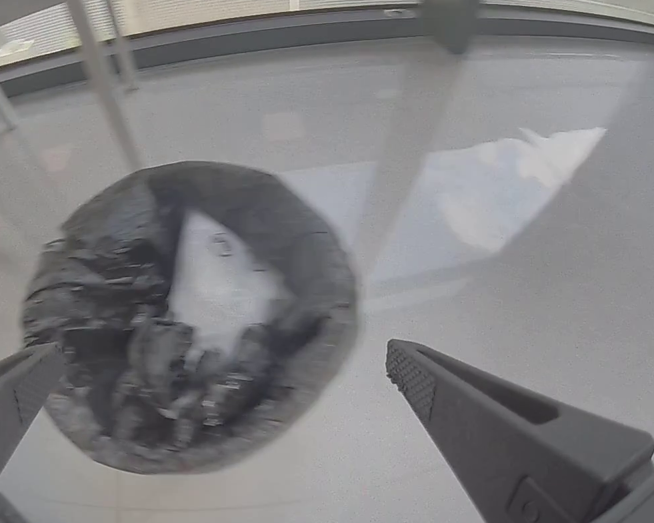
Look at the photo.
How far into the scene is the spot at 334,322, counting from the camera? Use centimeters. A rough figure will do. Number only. 22
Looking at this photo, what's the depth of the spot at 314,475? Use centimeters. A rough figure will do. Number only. 39
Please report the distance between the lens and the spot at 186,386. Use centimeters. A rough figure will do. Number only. 20
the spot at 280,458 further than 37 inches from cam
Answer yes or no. No
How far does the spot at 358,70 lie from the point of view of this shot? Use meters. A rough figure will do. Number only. 0.74
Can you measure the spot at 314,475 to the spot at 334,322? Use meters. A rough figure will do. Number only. 0.27
